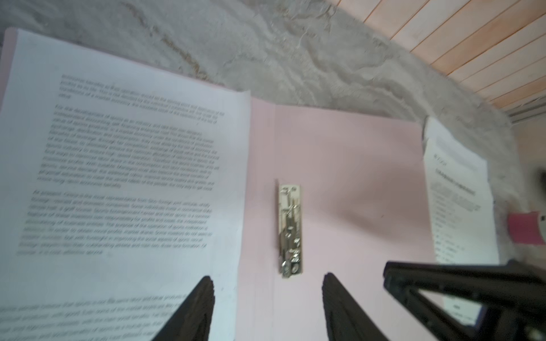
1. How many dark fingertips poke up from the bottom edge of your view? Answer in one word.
Two
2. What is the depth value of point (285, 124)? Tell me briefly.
25.7 centimeters.
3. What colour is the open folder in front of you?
The open folder is pink.
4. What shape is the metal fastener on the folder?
A long, narrow rectangle
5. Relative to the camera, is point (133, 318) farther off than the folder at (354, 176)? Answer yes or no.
No.
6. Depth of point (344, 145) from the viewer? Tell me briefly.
The depth is 28.9 centimeters.
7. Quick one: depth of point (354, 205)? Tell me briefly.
I'd say 27.1 centimeters.
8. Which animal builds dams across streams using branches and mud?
Beavers build dams across streams using branches and mud.
